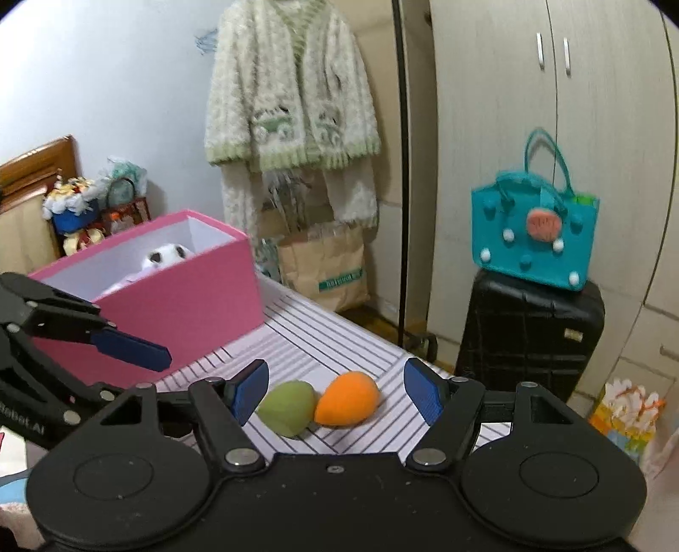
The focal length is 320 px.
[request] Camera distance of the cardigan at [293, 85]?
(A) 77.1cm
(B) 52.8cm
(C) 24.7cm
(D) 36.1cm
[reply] (A)
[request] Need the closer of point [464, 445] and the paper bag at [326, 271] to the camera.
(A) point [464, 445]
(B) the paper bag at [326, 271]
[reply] (A)
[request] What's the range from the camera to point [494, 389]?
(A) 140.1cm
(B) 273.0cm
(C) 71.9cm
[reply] (C)
